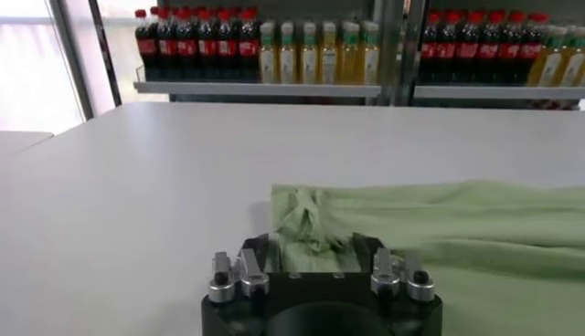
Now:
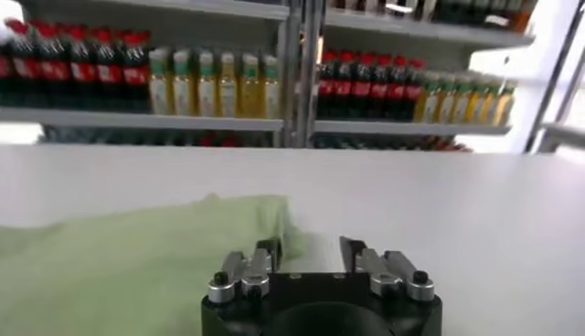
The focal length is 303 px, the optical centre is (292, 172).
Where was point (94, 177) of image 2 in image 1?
[251, 125]
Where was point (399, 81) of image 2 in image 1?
[514, 39]
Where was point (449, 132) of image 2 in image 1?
[572, 97]
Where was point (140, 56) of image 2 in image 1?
[252, 29]
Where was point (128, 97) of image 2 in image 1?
[241, 68]
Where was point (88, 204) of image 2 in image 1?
[256, 142]
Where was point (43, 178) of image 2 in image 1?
[217, 125]
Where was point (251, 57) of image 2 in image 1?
[353, 25]
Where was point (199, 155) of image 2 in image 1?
[324, 111]
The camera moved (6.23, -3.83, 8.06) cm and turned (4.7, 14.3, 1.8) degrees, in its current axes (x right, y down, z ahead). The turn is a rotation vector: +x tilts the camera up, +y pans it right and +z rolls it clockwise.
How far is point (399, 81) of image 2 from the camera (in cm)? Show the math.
Same point in image 1: (514, 39)
Lens distortion: small
Without the rotation = (514, 39) rotated by (-4.7, -14.3, -1.8) degrees = (406, 78)
Disparity in x = 406 - 399 = 7 px, too small to triangulate
Depth ≈ 112.2 cm
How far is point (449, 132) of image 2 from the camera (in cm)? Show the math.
Same point in image 1: (572, 97)
Lens distortion: small
Without the rotation = (572, 97) rotated by (-4.7, -14.3, -1.8) degrees = (452, 127)
Disparity in y = 127 - 132 = -5 px, too small to triangulate
Depth ≈ 122.3 cm
